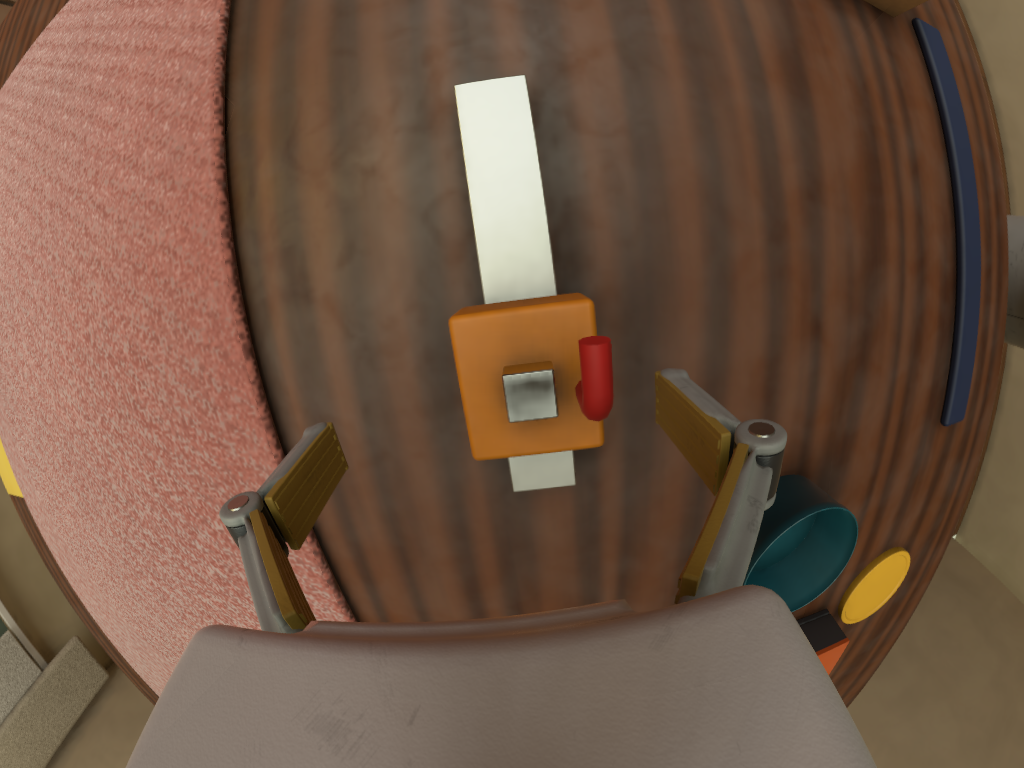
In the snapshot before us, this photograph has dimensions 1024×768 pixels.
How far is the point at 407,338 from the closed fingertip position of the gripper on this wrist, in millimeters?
85

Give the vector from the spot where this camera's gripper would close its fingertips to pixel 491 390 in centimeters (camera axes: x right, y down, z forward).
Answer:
(-0.1, -1.4, 0.0)

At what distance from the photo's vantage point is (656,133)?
0.186m

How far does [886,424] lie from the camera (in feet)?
0.759

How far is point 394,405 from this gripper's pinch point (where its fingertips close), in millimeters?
90

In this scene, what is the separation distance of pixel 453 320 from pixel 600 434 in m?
0.079

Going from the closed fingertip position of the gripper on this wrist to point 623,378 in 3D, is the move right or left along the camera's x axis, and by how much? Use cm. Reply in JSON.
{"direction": "right", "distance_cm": 7.1}

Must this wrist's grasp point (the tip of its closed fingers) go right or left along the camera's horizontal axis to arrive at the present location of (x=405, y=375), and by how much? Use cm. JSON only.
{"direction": "left", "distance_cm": 5.3}

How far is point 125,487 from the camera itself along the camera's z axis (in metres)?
0.258

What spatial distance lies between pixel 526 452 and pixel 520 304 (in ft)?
0.211

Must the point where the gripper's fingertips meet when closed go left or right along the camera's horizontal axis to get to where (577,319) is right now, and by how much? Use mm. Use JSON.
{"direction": "right", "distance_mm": 34}

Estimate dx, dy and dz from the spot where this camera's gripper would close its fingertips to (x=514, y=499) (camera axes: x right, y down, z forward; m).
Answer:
(0.010, 0.056, 0.082)

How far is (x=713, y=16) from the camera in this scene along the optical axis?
0.158m

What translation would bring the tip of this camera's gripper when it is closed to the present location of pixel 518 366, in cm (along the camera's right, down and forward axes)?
(1.1, -2.4, -0.8)

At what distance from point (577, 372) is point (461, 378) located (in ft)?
0.158

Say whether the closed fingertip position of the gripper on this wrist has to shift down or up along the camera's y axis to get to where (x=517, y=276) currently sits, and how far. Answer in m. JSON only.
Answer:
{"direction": "up", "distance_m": 0.068}

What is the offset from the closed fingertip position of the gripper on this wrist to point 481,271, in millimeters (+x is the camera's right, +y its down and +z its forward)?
(-7, -71, 20)

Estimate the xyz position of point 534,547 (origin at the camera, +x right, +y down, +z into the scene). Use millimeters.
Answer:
(15, 111, 265)

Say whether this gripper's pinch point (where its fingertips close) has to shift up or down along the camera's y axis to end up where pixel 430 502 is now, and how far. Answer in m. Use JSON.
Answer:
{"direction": "down", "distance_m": 0.060}

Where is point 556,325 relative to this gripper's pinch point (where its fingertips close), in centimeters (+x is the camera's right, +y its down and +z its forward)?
(2.6, -4.0, -0.9)
